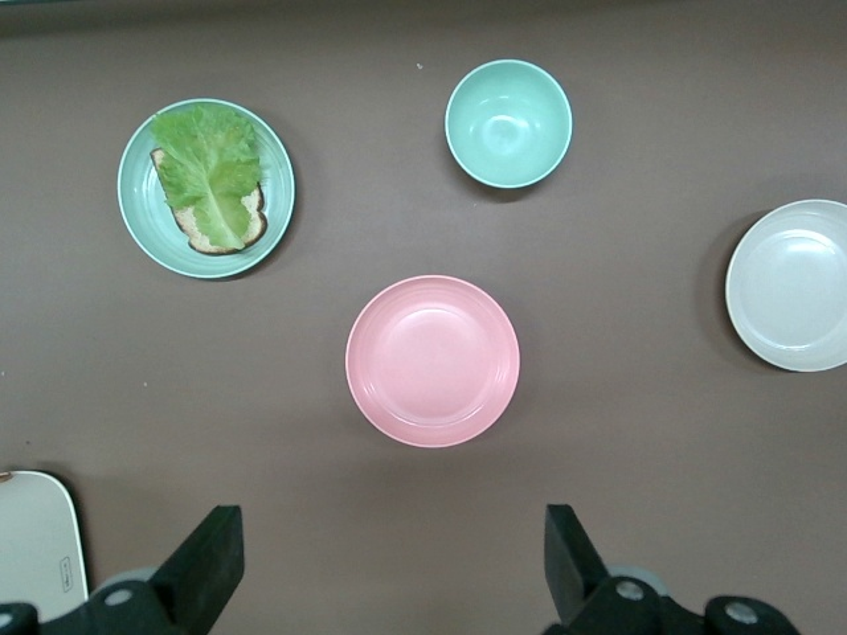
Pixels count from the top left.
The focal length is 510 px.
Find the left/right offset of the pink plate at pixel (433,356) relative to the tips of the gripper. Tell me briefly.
Should be 0.6 inches to the right.
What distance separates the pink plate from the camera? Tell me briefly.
I'd say 23.6 inches.
